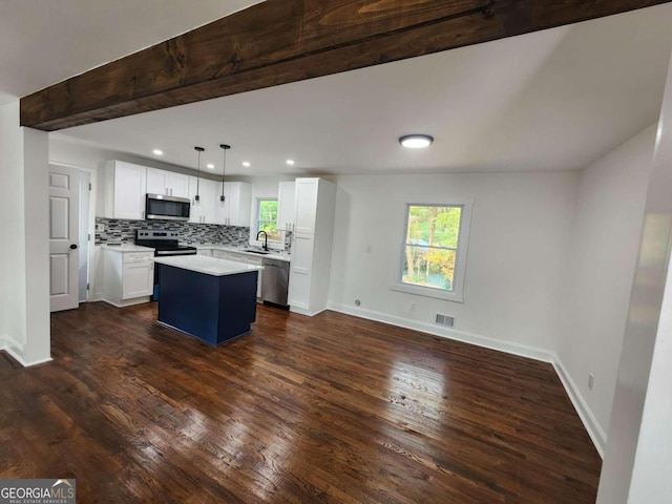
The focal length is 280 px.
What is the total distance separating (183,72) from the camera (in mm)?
1399

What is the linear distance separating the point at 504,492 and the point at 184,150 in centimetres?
465

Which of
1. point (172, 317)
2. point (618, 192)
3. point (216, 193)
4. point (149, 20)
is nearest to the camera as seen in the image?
point (149, 20)

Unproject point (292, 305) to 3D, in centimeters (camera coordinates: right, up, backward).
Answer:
(-73, -89, -476)

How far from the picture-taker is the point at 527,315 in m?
3.62

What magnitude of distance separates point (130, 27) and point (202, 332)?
9.50 ft

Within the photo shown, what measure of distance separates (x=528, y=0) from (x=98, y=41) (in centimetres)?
202

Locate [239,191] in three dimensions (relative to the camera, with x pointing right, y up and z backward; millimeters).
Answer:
(-1883, 1183, -5570)

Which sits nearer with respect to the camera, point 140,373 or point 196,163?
point 140,373

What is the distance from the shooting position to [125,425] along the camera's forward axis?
1938 millimetres

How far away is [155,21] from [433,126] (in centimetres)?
190

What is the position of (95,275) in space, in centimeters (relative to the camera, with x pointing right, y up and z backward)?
(-378, -37, -446)

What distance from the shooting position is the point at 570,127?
2146mm

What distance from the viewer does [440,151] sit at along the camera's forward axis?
3.01 meters

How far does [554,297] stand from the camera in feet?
11.4

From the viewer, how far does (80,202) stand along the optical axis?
13.9 feet

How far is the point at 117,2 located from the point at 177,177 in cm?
422

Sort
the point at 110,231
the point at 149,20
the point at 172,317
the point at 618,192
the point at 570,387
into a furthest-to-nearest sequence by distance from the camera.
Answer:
the point at 110,231
the point at 172,317
the point at 570,387
the point at 618,192
the point at 149,20

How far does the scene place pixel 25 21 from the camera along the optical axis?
139 cm

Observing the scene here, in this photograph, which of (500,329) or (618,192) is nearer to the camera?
(618,192)

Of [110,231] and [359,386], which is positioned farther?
[110,231]

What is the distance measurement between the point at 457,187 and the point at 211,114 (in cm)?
319

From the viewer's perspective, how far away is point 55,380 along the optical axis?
2.38m
